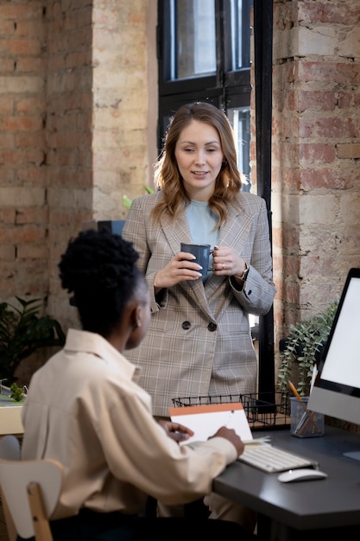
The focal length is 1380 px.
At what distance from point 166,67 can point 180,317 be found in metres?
2.76

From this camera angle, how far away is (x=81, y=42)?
6664 millimetres

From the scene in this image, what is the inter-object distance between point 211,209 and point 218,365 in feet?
1.58

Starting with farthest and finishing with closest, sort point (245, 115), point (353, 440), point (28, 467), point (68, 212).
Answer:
point (68, 212) > point (245, 115) > point (353, 440) > point (28, 467)

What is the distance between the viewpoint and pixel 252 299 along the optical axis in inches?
161

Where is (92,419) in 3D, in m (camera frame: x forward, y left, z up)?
(2.79, 0.18, -0.30)

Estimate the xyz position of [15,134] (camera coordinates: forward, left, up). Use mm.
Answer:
(7286, 870, 717)

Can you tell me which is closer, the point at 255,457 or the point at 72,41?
the point at 255,457

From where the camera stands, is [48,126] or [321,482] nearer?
[321,482]

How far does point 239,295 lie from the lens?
4.08 m

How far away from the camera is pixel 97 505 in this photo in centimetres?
288

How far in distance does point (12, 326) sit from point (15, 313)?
92 millimetres

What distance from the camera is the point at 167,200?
421 centimetres

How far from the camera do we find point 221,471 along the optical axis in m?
3.05

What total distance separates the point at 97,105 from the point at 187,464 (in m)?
3.88

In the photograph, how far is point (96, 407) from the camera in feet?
9.18

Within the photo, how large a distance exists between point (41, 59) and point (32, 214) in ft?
2.71

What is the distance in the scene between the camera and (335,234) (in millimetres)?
4629

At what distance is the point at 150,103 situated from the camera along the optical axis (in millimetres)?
6738

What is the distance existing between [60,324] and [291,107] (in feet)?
9.86

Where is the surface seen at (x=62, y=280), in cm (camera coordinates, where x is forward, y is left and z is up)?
(300, 25, -2)

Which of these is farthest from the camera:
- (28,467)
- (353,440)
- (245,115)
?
(245,115)

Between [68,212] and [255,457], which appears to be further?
[68,212]
